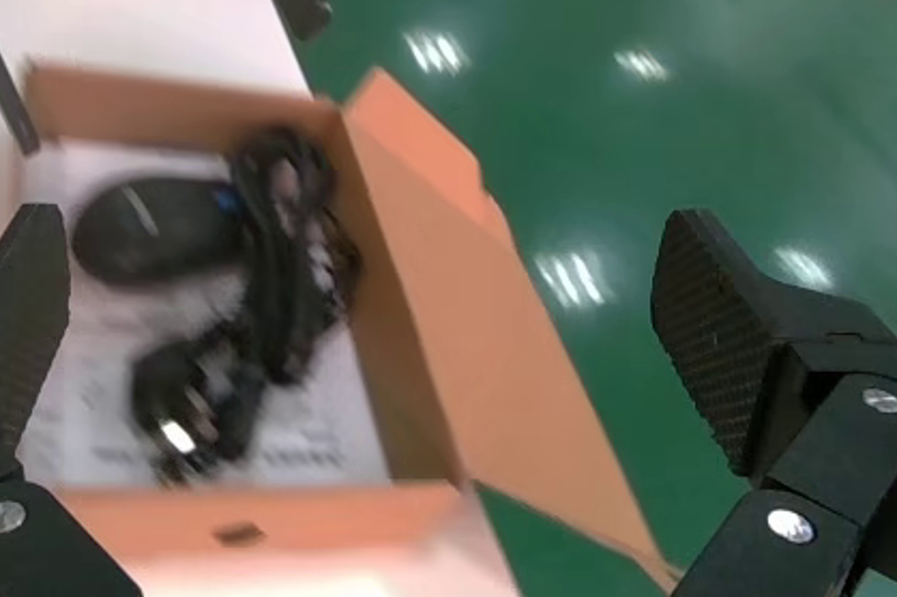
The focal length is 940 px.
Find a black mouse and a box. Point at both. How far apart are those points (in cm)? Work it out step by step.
Black mouse: pixel (155, 233), depth ~ 44.5 cm
Box: pixel (473, 437), depth ~ 41.0 cm
Gap across the image ~ 16.9 cm
Depth gap = 44.5 - 41.0 = 3.5 cm
Straight-line distance = sqrt(gap across the image**2 + depth gap**2) = sqrt(16.9**2 + 3.5**2) = 17.3 cm
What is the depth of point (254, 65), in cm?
59.1
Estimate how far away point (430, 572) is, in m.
0.388
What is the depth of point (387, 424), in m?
0.425
